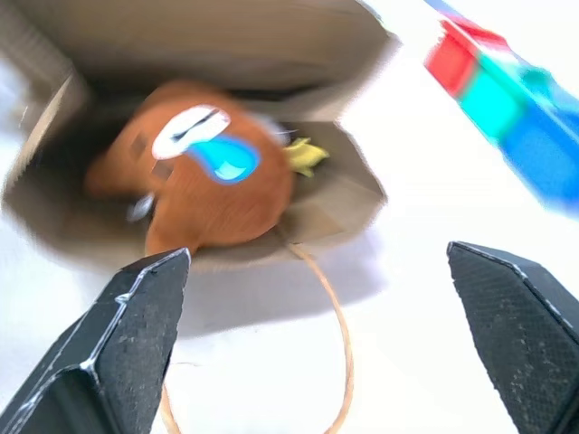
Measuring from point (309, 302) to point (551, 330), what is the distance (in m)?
0.165

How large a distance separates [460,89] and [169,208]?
0.567 meters

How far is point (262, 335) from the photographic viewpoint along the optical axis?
0.654 ft

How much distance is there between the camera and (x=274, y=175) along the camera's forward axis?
0.645ft

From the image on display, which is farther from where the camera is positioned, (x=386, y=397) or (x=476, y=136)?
(x=476, y=136)

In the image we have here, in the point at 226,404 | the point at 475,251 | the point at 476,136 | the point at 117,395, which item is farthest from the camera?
the point at 476,136

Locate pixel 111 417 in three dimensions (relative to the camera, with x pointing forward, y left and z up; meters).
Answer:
(0.062, 0.030, -0.035)

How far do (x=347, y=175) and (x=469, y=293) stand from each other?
17.5 centimetres

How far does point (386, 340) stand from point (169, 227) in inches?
5.74

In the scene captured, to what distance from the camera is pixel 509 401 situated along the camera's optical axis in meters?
0.076

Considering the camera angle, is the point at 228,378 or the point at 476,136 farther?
the point at 476,136

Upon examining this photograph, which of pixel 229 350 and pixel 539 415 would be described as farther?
pixel 229 350

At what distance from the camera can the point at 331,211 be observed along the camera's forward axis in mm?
245

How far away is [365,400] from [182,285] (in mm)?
143

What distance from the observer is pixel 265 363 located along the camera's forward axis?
190 mm

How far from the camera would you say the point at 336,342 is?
21.0 centimetres

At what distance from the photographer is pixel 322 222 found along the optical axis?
0.238 m

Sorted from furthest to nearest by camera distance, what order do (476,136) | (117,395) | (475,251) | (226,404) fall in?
1. (476,136)
2. (226,404)
3. (475,251)
4. (117,395)

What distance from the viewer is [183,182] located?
0.176 meters

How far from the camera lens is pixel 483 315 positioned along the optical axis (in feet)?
0.277

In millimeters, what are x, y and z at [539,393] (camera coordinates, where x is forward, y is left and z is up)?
(66, -48, -33)

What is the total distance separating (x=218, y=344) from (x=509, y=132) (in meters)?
0.501

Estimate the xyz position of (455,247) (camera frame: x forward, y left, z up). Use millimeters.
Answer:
(99, -48, -8)
